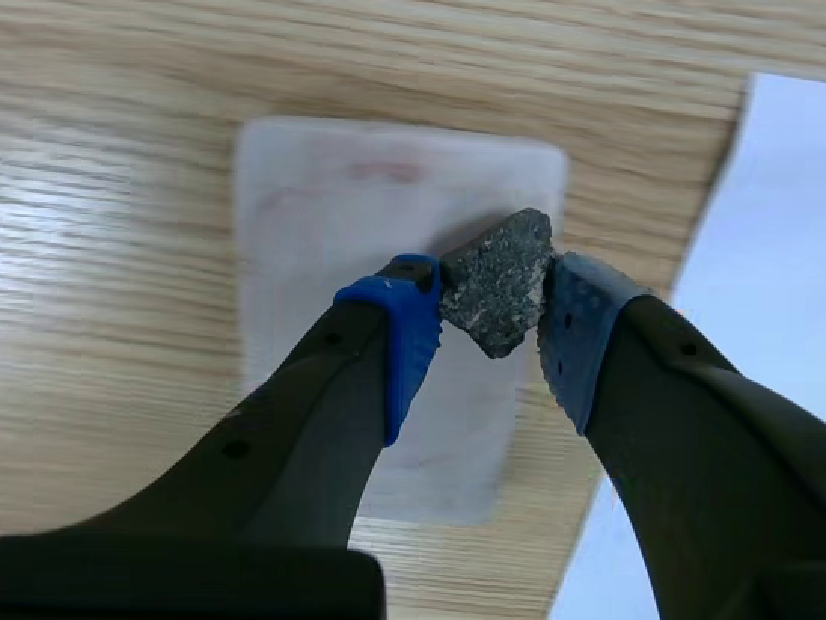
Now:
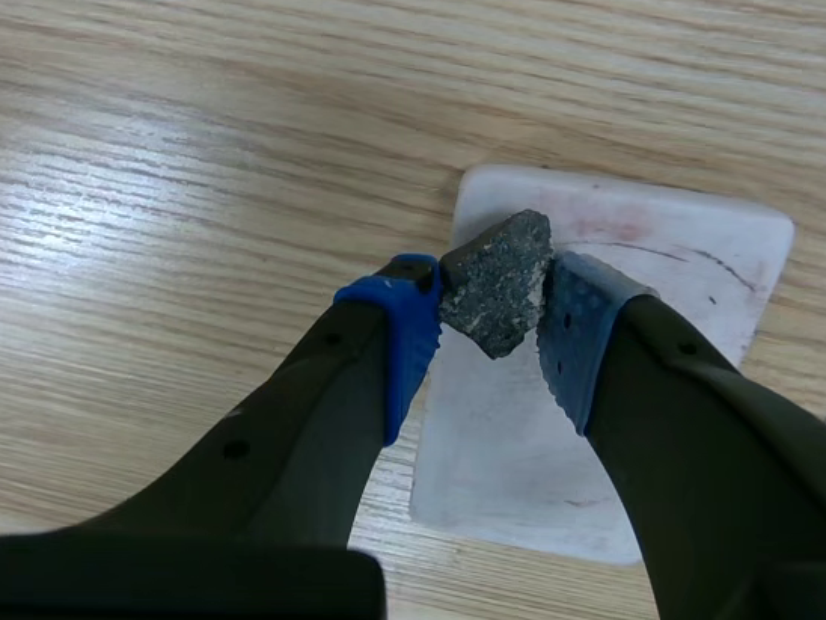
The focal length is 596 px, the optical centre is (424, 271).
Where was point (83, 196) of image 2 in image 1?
out of view
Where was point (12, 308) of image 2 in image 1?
out of view
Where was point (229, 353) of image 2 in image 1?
[70, 345]
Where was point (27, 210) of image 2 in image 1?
out of view
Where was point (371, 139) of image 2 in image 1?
[182, 109]
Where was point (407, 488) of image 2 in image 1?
hidden
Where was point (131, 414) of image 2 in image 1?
out of view
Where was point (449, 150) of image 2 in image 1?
[261, 116]
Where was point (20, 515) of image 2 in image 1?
out of view
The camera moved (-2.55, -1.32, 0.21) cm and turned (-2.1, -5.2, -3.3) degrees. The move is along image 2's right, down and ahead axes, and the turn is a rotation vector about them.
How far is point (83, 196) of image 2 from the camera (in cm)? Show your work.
Same point in image 1: out of view, so can't triangulate
Depth by eye ≈ 13.7 cm
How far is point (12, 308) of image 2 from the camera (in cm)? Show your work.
Same point in image 1: out of view, so can't triangulate
Depth by eye ≈ 15.6 cm
